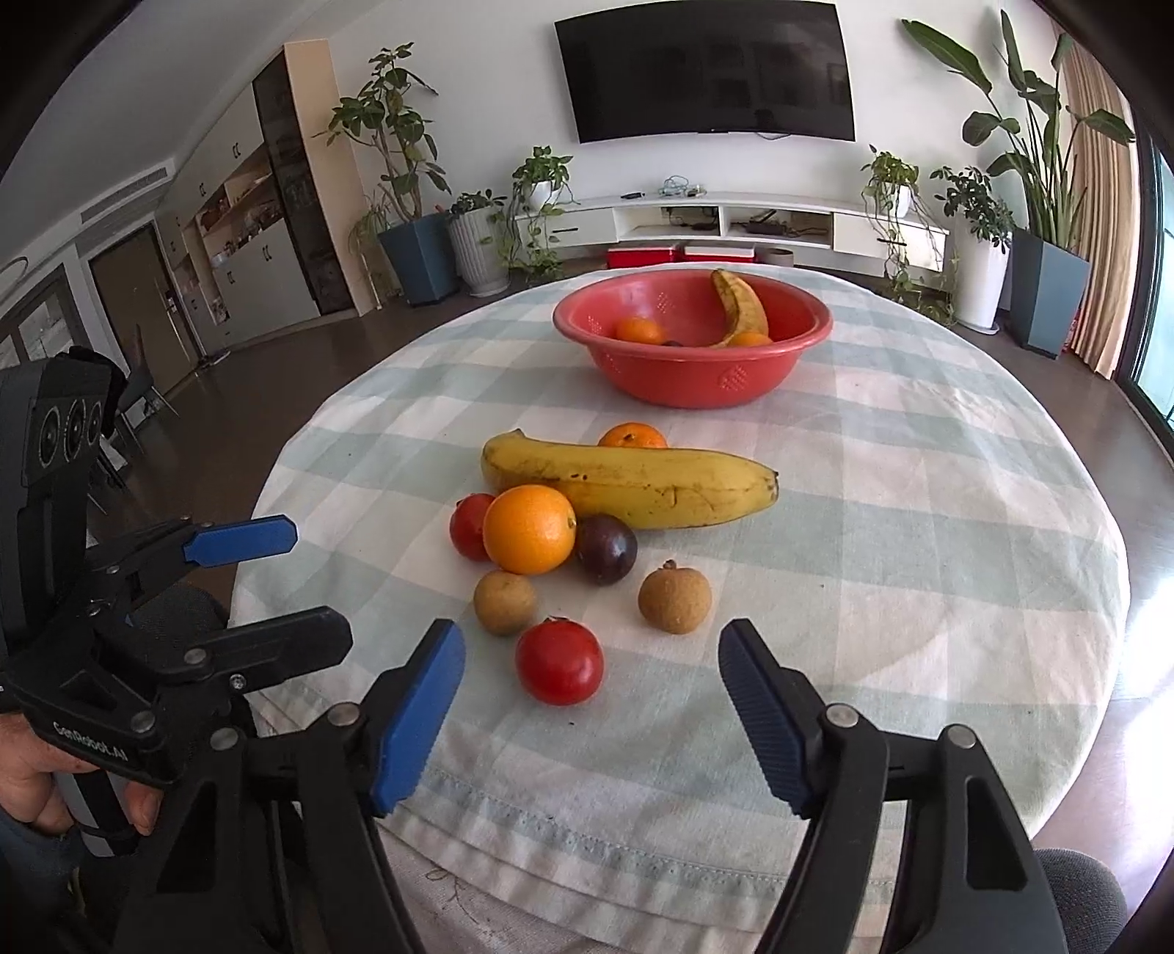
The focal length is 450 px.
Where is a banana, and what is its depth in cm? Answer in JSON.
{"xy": [658, 488], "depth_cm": 18.1}
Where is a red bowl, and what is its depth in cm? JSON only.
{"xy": [695, 376], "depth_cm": 23.8}
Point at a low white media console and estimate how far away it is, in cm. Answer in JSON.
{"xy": [825, 233], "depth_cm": 153.8}
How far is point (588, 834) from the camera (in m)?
0.115
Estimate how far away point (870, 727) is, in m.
0.064
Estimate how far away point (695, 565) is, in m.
0.192
